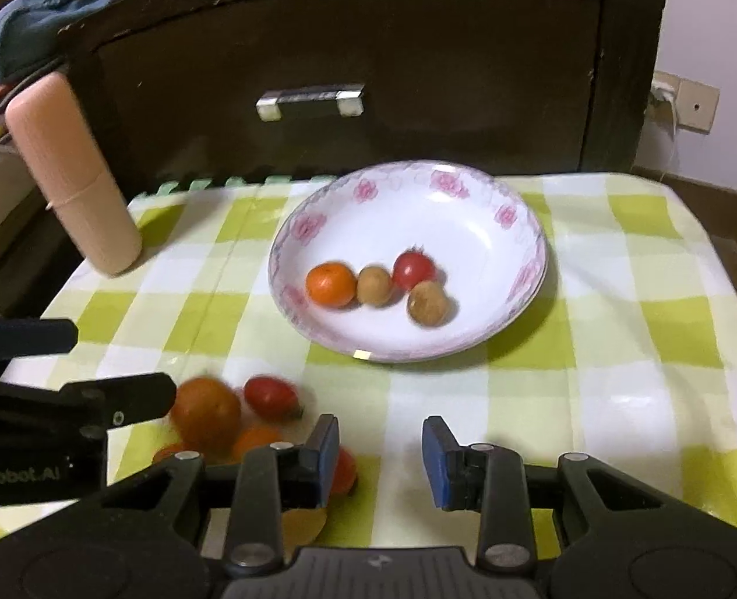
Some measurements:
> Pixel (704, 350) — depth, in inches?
~8.7 inches
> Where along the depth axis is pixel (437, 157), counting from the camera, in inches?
~14.1 inches
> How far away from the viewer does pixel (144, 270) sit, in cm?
~35.1 centimeters
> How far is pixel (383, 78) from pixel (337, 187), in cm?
~9.8 centimeters
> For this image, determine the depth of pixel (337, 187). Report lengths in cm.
~33.3 centimeters
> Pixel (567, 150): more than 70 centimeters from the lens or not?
No
